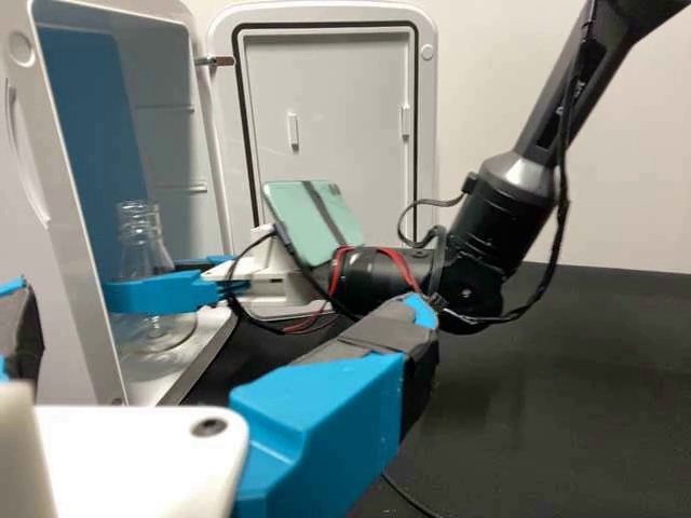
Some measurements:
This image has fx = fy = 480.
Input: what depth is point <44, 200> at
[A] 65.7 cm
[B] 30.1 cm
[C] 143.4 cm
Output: [B]
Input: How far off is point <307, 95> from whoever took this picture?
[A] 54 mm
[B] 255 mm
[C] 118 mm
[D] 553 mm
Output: [D]
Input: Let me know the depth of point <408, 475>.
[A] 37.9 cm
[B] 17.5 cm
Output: [A]
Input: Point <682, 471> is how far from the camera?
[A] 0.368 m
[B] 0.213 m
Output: [A]
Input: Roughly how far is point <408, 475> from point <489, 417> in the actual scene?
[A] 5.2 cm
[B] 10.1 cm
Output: [B]
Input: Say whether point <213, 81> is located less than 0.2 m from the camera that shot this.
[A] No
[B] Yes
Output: [A]
